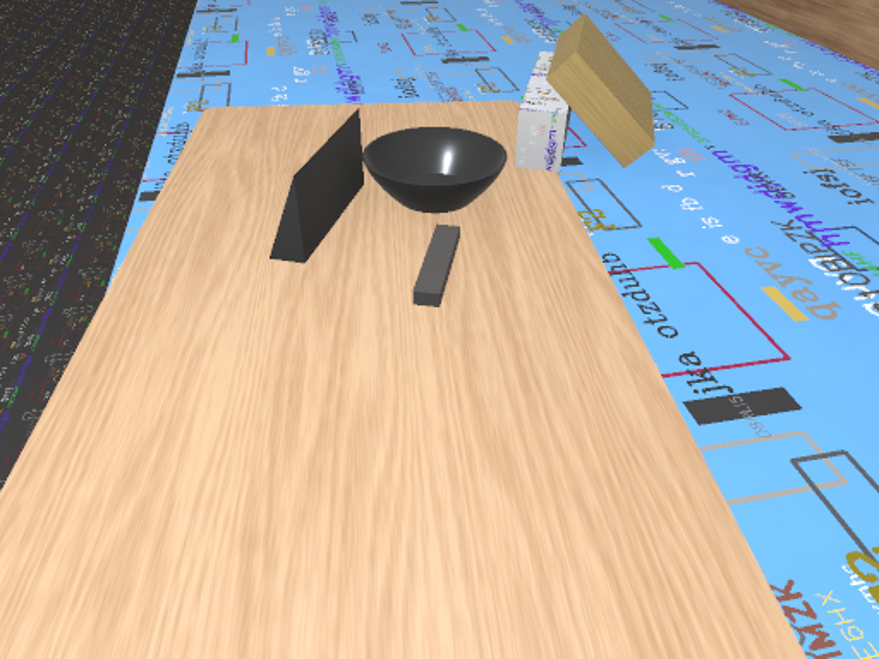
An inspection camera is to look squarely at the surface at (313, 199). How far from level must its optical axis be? 0°.
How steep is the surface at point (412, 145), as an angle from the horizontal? 58°.
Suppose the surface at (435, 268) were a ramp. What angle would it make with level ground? 1°.
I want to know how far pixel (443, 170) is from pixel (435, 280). 13.9 cm.
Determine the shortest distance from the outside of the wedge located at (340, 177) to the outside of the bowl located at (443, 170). 0.4 cm.
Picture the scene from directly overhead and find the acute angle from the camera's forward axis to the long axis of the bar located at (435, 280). 9°.
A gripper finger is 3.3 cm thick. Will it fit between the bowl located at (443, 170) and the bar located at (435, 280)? Nope.
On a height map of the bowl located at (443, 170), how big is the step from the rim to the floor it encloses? 2.5 cm.
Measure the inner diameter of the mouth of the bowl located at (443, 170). 8.6 cm.
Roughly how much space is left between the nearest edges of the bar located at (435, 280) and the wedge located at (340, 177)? 6.3 cm.
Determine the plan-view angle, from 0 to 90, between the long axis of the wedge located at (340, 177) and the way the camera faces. 13°.
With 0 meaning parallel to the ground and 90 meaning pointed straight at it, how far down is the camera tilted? 38°.
